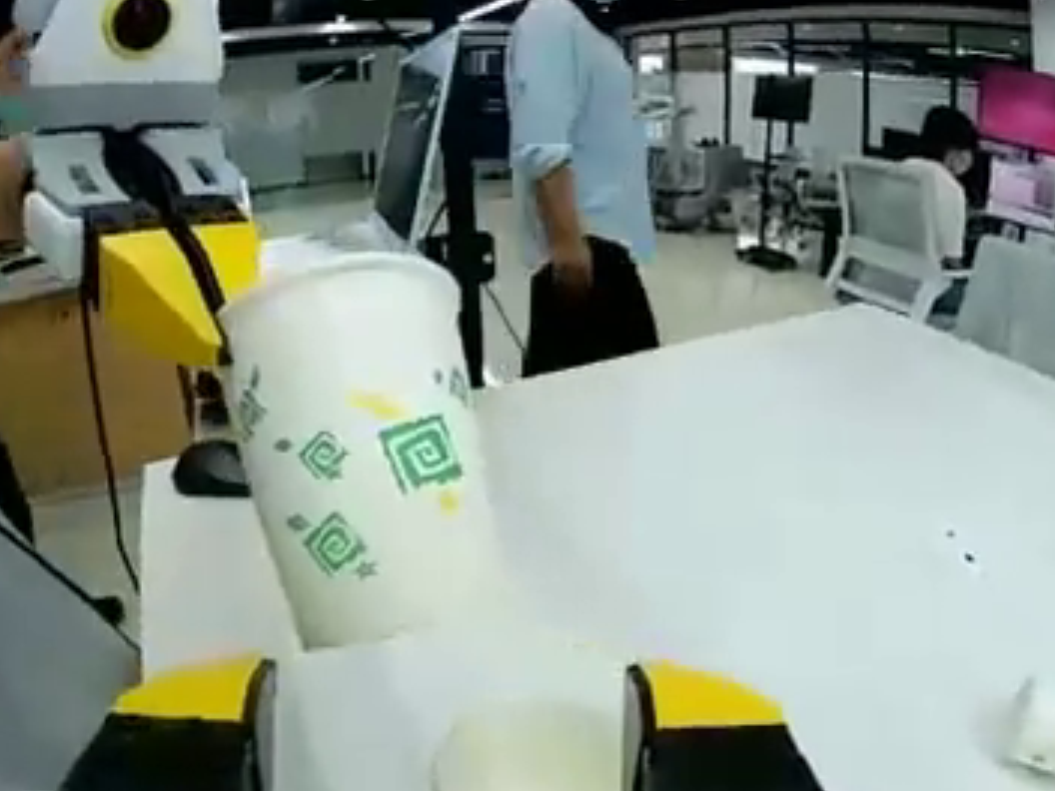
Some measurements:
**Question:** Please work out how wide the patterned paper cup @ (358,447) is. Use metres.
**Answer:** 0.054 metres

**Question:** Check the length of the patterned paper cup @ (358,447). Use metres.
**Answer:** 0.086 metres

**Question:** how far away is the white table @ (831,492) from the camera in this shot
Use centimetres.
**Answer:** 48.4 centimetres

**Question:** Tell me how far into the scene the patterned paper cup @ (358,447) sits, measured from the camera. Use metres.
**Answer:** 0.132 metres

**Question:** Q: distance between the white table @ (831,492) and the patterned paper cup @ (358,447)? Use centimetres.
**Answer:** 51.8 centimetres

